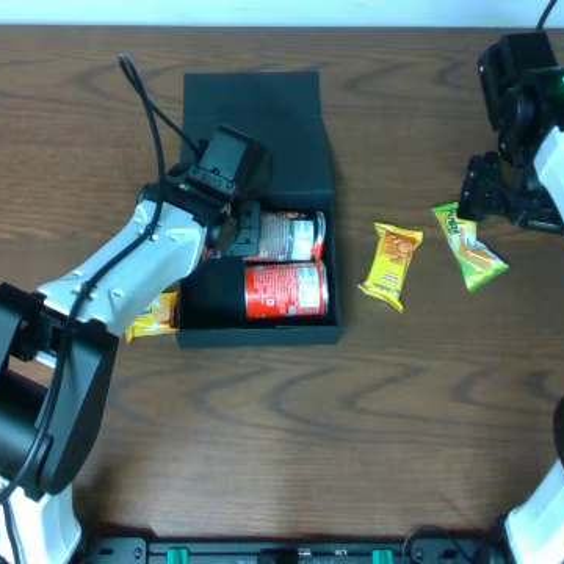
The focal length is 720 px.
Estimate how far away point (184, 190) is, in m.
0.650
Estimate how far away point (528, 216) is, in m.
0.693
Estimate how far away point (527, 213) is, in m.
0.690
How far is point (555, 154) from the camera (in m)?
0.520
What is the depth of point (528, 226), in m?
0.705
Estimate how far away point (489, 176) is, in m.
0.717
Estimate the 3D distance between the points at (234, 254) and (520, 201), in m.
0.317
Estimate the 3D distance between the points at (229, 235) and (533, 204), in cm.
28.6
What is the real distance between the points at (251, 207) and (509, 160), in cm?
30.6
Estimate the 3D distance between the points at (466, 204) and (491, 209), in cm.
4.0
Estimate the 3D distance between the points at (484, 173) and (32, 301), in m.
0.464
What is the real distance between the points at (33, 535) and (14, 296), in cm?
22.5
